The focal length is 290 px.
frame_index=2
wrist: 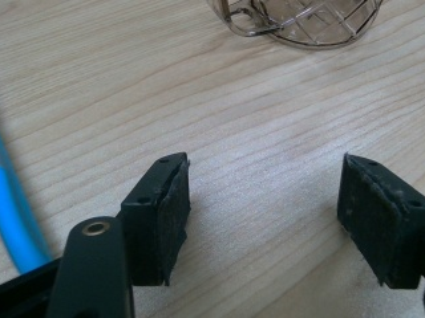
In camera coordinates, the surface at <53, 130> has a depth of 0.132 m.
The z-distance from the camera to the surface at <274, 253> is 0.098 m.
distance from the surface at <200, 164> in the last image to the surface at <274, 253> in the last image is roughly 0.045 m
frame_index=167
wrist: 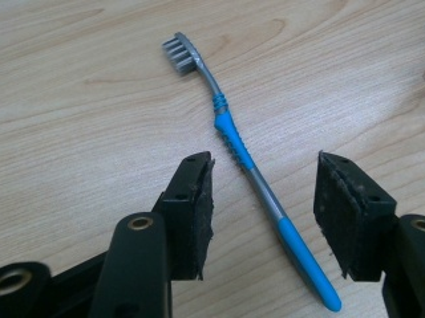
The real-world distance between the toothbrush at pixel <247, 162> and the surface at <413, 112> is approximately 0.110 m.
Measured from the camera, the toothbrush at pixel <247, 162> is 0.154 m away.
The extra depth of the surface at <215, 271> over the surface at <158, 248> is 0.084 m.
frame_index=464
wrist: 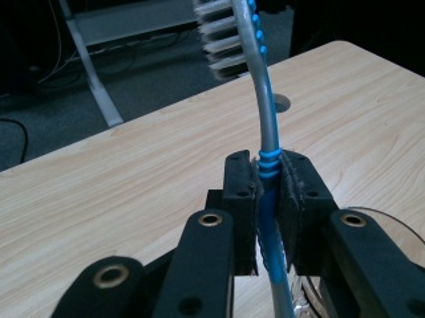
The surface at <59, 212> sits 0.317 m from the camera.
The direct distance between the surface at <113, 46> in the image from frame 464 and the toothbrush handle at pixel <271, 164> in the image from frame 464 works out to 2.024 m.
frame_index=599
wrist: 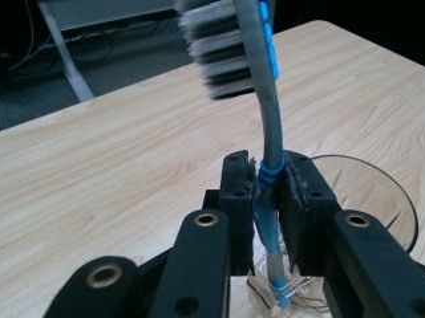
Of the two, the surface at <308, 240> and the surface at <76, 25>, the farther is the surface at <76, 25>.
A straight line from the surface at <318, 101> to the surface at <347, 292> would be 0.359 m long.
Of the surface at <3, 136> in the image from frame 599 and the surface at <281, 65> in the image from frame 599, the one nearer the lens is the surface at <3, 136> in the image from frame 599.
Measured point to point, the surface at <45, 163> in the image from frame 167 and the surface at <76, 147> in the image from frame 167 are 0.019 m apart.
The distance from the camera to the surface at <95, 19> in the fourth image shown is 1.465 m.
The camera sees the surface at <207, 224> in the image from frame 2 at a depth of 0.105 m.
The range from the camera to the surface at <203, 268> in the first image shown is 0.097 m.
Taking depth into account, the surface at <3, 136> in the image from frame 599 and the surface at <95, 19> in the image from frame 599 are 1.339 m apart.
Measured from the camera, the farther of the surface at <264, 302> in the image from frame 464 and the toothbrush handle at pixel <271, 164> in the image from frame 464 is the surface at <264, 302> in the image from frame 464.
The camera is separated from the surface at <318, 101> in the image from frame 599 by 0.386 m.
